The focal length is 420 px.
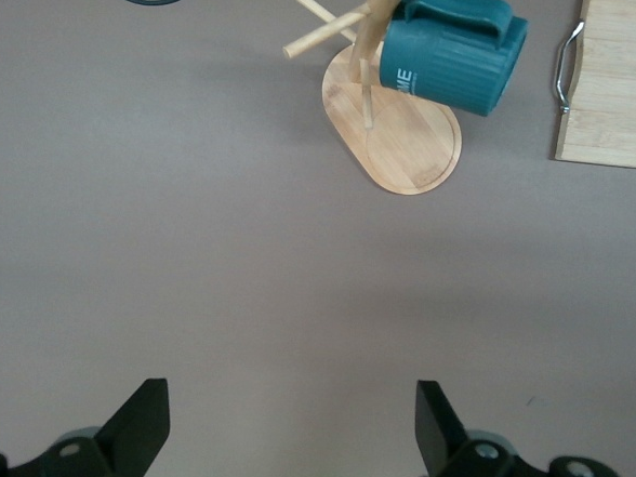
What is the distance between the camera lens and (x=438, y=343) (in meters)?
0.619

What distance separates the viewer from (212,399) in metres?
0.630

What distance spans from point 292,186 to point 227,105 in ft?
0.459

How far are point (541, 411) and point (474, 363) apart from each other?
134mm

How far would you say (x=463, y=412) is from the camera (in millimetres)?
634

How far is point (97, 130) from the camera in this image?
0.576 meters

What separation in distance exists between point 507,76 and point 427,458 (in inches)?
11.81

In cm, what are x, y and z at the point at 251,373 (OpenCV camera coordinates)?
(-10.0, 20.3, 62.4)

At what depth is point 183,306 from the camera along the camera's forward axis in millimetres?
610

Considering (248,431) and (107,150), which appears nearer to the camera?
(107,150)

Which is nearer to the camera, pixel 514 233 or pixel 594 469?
pixel 594 469

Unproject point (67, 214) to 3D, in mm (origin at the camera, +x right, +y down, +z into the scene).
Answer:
(-355, -34, 591)

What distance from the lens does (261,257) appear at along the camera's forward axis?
0.600m

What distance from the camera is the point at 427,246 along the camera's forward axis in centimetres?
59.9

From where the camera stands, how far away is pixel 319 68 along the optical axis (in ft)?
1.857

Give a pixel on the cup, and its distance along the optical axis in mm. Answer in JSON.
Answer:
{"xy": [450, 62], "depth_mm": 322}

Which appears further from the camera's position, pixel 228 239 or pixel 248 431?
pixel 248 431

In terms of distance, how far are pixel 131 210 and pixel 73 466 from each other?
0.542 metres
